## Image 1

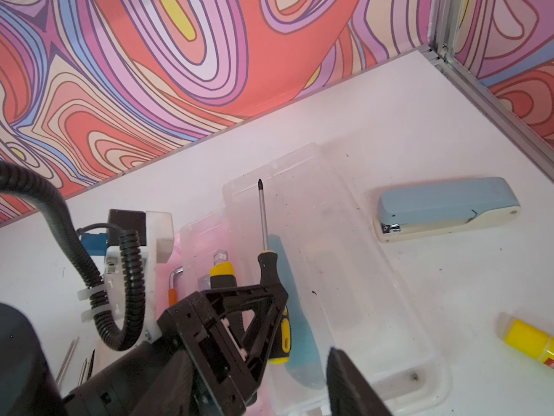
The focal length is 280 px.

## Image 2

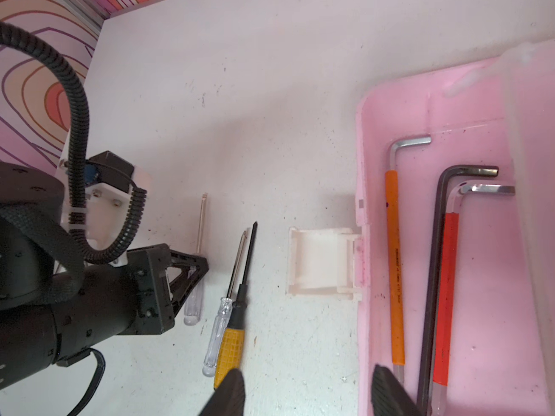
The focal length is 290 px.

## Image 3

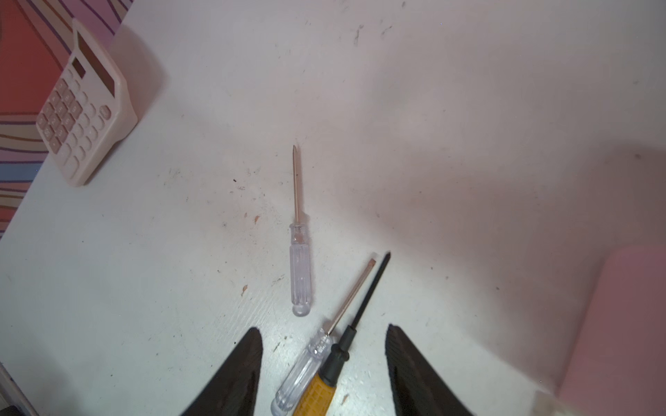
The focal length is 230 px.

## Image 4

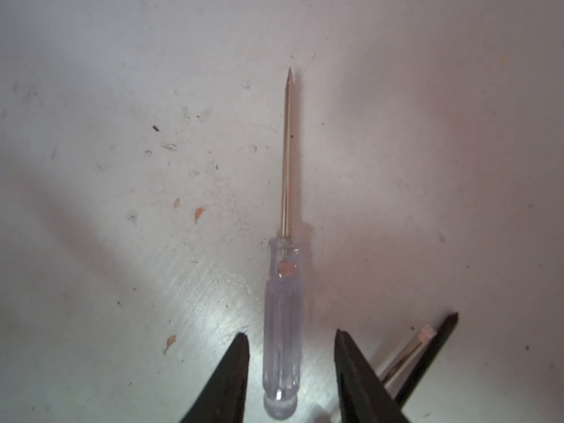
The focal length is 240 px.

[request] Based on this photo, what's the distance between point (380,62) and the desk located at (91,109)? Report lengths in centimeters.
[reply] ~14.7 centimeters
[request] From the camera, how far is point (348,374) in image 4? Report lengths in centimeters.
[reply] ~7.4 centimeters
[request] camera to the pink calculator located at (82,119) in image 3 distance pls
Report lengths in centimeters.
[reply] ~26.9 centimeters
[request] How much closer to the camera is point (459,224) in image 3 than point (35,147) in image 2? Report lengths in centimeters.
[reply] 39.0 centimeters
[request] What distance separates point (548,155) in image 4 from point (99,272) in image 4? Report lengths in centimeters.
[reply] ~22.2 centimeters
